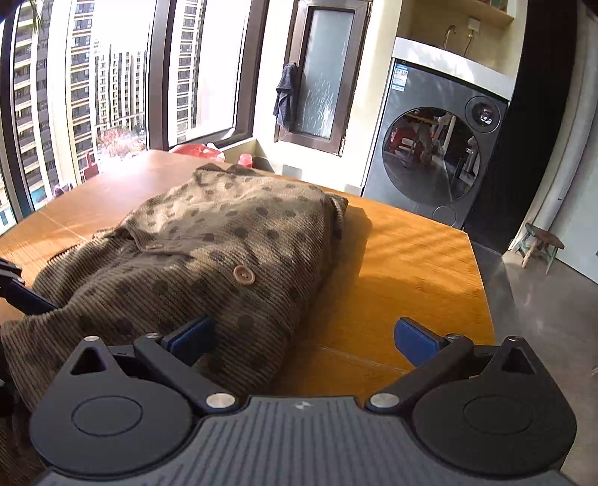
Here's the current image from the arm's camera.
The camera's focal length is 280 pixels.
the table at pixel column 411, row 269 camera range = 0.28 m
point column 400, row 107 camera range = 1.19 m
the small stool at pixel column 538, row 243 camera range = 1.24 m
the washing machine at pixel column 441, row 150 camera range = 1.22 m
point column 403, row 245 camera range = 0.32 m
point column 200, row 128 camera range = 1.41 m
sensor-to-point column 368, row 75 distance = 1.23 m
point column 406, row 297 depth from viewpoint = 0.25 m
